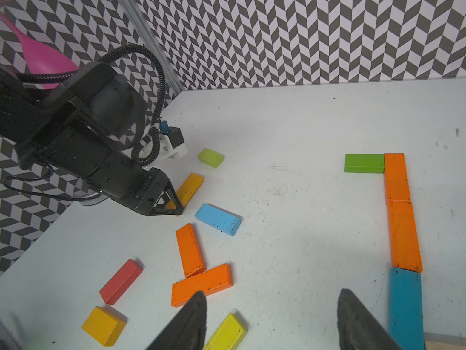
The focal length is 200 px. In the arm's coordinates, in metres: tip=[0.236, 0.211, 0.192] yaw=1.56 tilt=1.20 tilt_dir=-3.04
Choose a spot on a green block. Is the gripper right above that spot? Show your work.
Green block: at (364, 163)
Where the gripper would land: (308, 343)
Offset right in the image ~ 0.125 m
Offset up in the image ~ 0.219 m
Image right, in the arm's axes = (cos(yaw), sin(yaw)) = (cos(1.56), sin(1.56)) = (0.011, 1.000)
Image up, in the arm's axes = (-sin(yaw), cos(yaw)) = (-1.000, 0.011)
Move = offset right * image right + offset up * image up = 0.125 * (0.011, 1.000) + 0.219 * (-1.000, 0.011) = (-0.218, 0.127) m
New position = tip + move = (0.236, 0.211) + (-0.218, 0.127) = (0.018, 0.338) m
Length of the move = sqrt((-0.218)**2 + 0.127**2) = 0.252 m
Lined up (within 0.02 m)? 0.252 >= 0.02, so no
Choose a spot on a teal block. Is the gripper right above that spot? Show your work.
Teal block: at (405, 304)
Where the gripper would land: (308, 343)
Offset right in the image ~ 0.106 m
Offset up in the image ~ 0.029 m
Image right, in the arm's axes = (cos(yaw), sin(yaw)) = (cos(1.56), sin(1.56)) = (0.011, 1.000)
Image up, in the arm's axes = (-sin(yaw), cos(yaw)) = (-1.000, 0.011)
Move = offset right * image right + offset up * image up = 0.106 * (0.011, 1.000) + 0.029 * (-1.000, 0.011) = (-0.028, 0.106) m
New position = tip + move = (0.236, 0.211) + (-0.028, 0.106) = (0.208, 0.317) m
Length of the move = sqrt((-0.028)**2 + 0.106**2) = 0.110 m
Lined up (within 0.02 m)? 0.110 >= 0.02, so no
